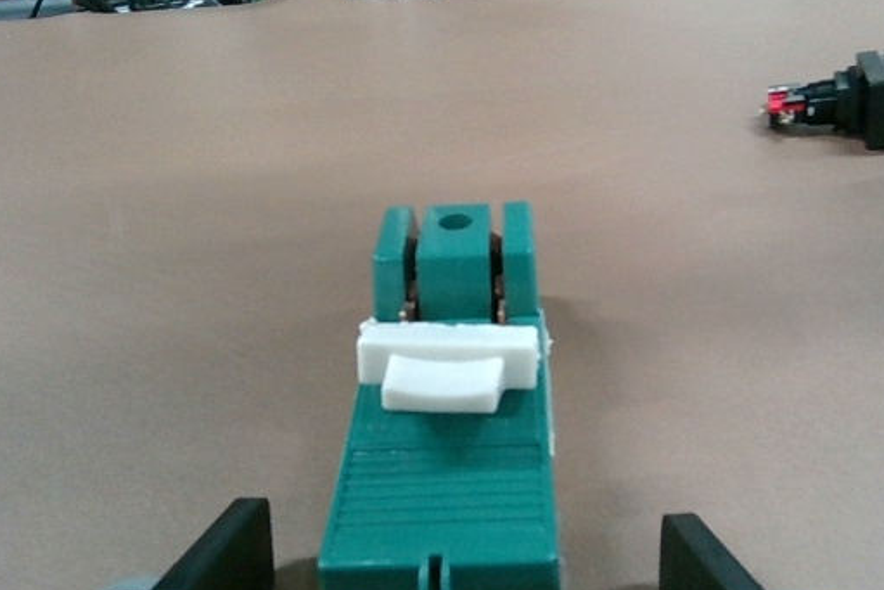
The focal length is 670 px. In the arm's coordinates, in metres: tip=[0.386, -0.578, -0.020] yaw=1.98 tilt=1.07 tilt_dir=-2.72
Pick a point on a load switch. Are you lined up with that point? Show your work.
Load switch: at (450, 461)
Where the gripper would land if lowered straight down: (468, 541)
Error right in the image ≈ 0.000 m
Error up in the image ≈ -0.011 m (measured parallel to the ground, though from here the point appears above the landing spot)
Image right, in the arm's axes = (cos(yaw), sin(yaw)) = (cos(1.98), sin(1.98)) = (-0.398, 0.917)
Image up, in the arm's axes = (-sin(yaw), cos(yaw)) = (-0.917, -0.398)
Move = error right * image right + error up * image up = 0.000 * (-0.398, 0.917) + (-0.011) * (-0.917, -0.398) = (0.010, 0.004) m
New position = tip + move = (0.386, -0.578) + (0.010, 0.004) = (0.396, -0.574) m
Distance to move = sqrt(0.010^2 + 0.004^2) = 0.011 m
Lined up (within 0.02 m)? 0.011 < 0.02, so yes
